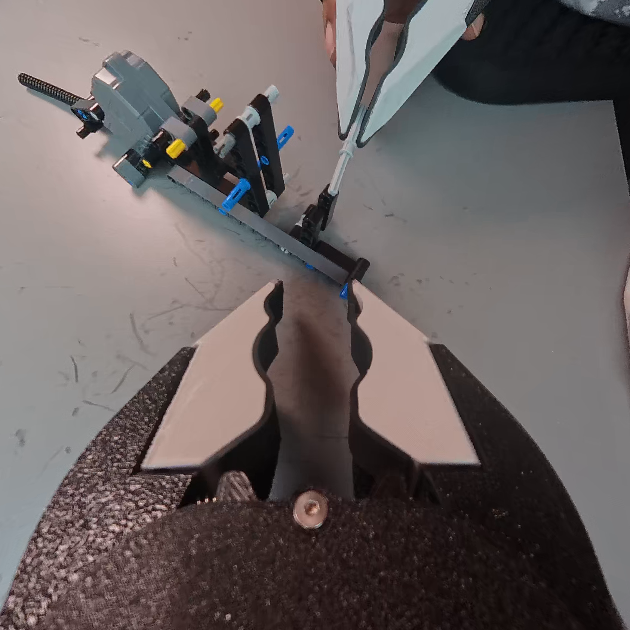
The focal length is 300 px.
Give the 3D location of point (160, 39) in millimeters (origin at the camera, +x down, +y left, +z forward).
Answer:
(-202, 114, 226)

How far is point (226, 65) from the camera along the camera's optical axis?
220 mm

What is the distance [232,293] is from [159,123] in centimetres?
9.2

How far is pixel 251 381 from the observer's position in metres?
0.082

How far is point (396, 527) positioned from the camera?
49 mm

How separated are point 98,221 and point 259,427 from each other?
6.98 inches

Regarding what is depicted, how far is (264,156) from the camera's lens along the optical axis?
15.0 cm

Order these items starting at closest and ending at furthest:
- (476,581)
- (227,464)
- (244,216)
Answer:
(476,581) < (227,464) < (244,216)

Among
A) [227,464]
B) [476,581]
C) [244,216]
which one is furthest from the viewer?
[244,216]

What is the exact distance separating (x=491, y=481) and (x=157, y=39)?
12.85 inches

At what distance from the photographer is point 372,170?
0.639 feet

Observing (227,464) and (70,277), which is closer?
(227,464)

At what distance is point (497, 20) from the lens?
209 mm

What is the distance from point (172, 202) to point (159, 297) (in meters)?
0.062

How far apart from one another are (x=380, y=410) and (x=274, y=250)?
0.413 feet

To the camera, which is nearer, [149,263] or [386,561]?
[386,561]

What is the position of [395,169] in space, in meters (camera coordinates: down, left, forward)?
(-0.094, -0.052, 0.195)

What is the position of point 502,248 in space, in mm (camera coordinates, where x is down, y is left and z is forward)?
(-39, -113, 179)

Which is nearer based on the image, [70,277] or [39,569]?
[39,569]

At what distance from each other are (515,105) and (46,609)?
12.39 inches

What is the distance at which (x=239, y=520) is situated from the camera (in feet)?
0.165

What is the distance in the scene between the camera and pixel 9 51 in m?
0.219

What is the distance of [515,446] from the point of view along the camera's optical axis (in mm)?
65
